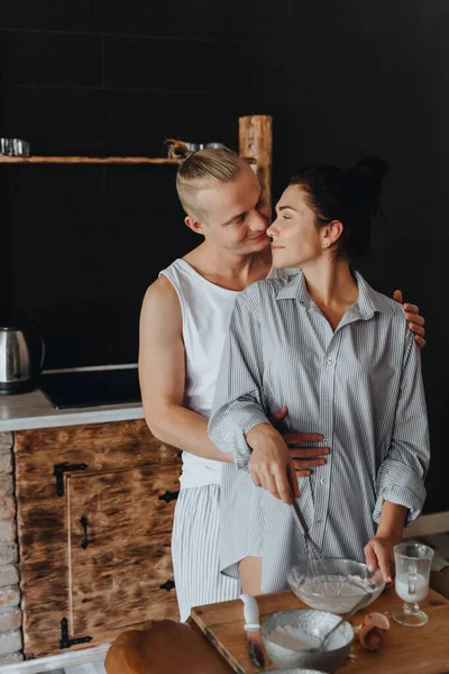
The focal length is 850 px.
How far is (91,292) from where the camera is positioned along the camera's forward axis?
3.37 metres

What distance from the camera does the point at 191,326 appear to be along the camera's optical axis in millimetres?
2111

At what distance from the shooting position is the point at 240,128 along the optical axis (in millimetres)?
3395

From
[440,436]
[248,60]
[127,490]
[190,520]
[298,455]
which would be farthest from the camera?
[440,436]

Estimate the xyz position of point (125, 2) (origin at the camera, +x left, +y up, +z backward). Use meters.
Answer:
(0.38, 1.28, -3.25)

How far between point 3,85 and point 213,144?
2.63 feet

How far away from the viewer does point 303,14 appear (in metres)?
3.56

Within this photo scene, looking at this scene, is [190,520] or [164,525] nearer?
[190,520]

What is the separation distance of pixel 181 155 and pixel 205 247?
3.52 feet

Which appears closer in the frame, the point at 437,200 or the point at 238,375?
the point at 238,375

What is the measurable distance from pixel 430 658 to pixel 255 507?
1.80 ft

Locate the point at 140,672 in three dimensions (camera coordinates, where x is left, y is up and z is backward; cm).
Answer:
(13, -50, -128)

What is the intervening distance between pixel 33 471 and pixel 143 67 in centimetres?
162

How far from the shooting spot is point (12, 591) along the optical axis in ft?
9.02

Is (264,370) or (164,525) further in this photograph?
(164,525)

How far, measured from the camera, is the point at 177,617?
3006 mm

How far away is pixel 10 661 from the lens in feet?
9.16

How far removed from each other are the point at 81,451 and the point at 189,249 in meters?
1.08

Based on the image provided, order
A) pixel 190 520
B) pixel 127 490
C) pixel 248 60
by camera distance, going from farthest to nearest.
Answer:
pixel 248 60, pixel 127 490, pixel 190 520

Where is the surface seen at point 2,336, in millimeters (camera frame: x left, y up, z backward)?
(763, 2, -2930)

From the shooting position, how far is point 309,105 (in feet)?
11.9

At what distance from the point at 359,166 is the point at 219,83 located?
1.84 metres

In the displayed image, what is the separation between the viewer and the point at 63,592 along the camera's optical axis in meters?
2.81
